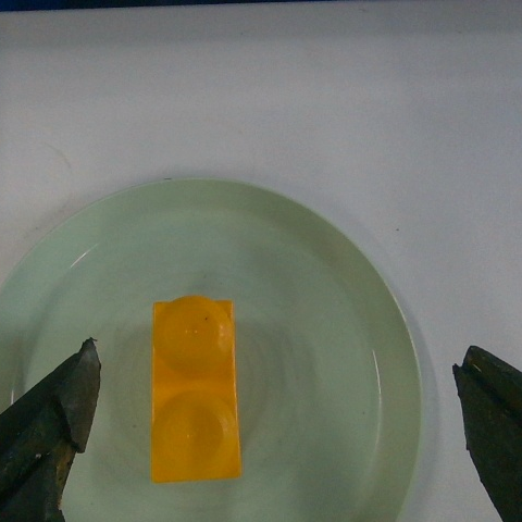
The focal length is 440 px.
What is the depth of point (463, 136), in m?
0.249
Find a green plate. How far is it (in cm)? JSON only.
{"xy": [330, 386], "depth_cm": 18.8}
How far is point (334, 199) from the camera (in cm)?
22.8
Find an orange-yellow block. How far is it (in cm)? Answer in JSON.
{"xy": [195, 437], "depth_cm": 13.1}
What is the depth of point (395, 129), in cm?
24.7
